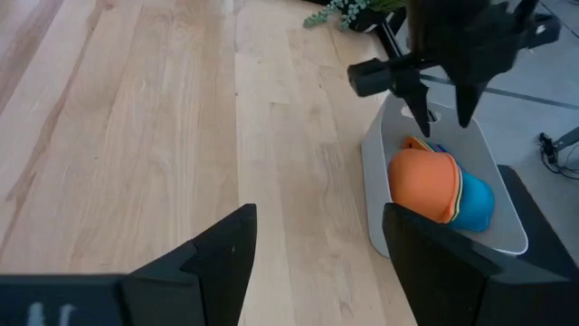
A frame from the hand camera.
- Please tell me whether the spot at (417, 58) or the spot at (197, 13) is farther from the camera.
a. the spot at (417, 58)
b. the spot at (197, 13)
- b. the spot at (197, 13)
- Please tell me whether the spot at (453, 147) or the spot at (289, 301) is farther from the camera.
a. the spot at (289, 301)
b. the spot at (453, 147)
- b. the spot at (453, 147)
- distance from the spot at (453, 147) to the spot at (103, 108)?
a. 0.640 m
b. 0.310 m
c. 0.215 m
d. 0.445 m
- d. 0.445 m
